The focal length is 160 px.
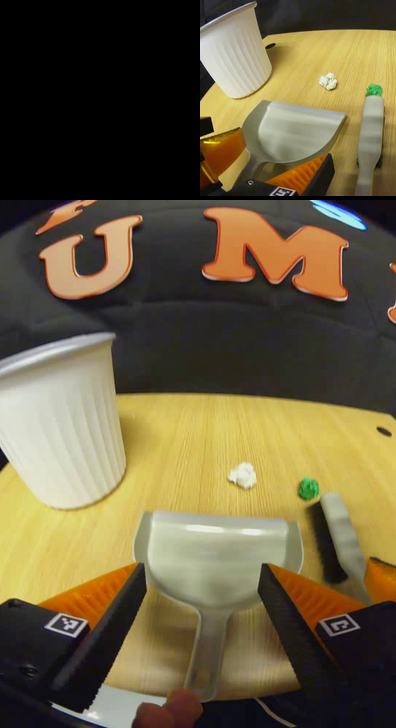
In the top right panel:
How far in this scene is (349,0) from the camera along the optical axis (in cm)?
42.8

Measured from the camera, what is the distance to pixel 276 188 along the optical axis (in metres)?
0.080

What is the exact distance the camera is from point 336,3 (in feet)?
1.502

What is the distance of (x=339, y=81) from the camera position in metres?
0.319

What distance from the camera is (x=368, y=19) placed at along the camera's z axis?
1.472 ft

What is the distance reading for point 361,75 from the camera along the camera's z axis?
313 millimetres

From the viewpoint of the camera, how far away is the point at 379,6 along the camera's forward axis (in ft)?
1.292
